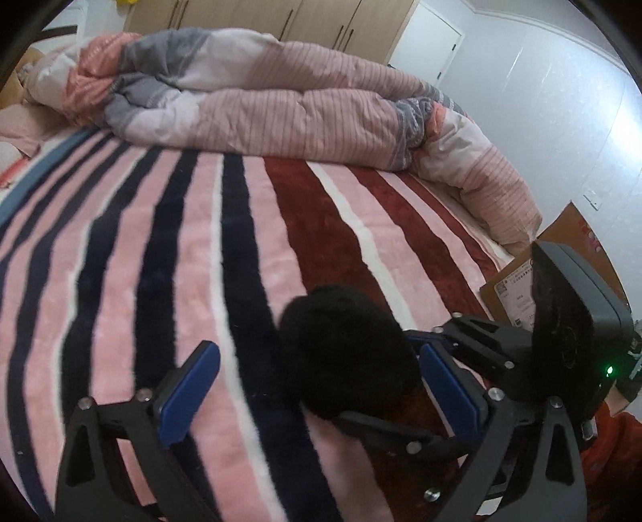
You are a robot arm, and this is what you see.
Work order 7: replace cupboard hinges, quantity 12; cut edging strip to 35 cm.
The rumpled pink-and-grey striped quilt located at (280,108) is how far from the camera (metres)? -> 0.345 m.
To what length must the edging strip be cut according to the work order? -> The edging strip must be cut to 35 cm.
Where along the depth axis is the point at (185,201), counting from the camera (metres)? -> 0.228 m.
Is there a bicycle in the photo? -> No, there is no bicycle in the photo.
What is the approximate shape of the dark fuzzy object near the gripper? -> Roughly round
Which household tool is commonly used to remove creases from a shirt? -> An iron
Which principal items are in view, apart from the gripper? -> Striped bedding, a bunched quilt, a dark fuzzy object, a cardboard box, cupboards and a door
